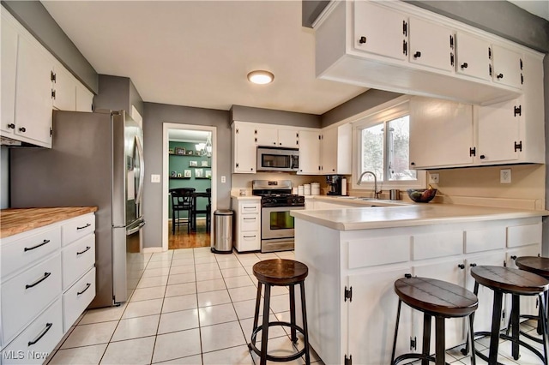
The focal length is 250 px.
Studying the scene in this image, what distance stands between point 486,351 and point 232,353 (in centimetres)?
168

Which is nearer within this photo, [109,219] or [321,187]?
[109,219]

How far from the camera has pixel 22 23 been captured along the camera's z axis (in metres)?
1.68

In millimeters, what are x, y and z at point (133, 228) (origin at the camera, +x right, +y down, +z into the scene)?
(-1385, 451, 2422)

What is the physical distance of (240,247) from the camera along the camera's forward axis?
3.98 metres

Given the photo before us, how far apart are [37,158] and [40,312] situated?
50.6 inches

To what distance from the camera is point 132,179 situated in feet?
7.99

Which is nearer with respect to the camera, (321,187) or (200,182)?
(321,187)

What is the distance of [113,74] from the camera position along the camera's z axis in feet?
9.79

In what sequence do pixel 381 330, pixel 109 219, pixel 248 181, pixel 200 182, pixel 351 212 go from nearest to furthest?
pixel 381 330 < pixel 351 212 < pixel 109 219 < pixel 248 181 < pixel 200 182

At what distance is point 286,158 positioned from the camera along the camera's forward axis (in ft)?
14.5

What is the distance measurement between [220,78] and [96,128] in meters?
1.55

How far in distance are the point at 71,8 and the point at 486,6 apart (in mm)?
3009

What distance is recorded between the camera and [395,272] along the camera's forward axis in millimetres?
1418

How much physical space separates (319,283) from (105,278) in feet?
6.27

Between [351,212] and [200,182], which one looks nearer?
[351,212]

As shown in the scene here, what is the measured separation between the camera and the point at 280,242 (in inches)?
163

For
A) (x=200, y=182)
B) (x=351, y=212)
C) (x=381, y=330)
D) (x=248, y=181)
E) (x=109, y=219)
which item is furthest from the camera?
(x=200, y=182)

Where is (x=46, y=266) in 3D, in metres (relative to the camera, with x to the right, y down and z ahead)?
(-1.33, 0.49, 1.44)

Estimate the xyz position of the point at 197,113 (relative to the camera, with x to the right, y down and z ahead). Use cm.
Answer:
(-134, -121, 431)

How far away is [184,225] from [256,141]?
3.85 metres

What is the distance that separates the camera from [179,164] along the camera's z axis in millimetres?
7465

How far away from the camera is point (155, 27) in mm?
2109
